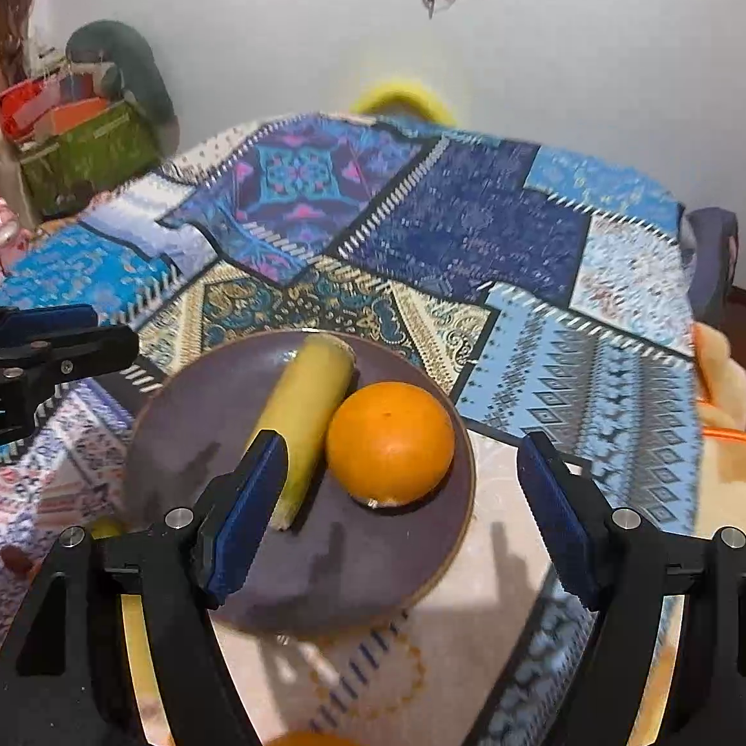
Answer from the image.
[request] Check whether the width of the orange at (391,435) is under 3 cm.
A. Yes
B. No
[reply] B
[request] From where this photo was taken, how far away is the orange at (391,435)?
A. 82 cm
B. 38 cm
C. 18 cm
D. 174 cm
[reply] C
